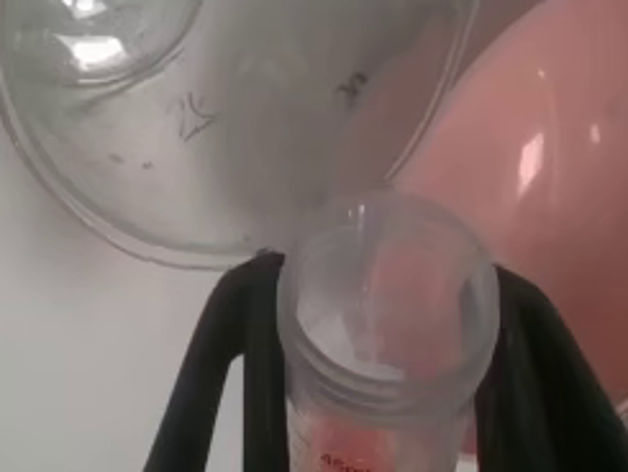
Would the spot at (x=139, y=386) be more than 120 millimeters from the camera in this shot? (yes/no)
yes
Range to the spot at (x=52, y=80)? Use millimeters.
221 millimeters
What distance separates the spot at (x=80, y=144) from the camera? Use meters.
0.231 meters
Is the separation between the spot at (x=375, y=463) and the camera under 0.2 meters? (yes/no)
yes
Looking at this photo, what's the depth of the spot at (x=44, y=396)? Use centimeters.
25.5 centimeters
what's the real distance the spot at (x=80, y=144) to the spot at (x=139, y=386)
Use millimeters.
84 millimeters
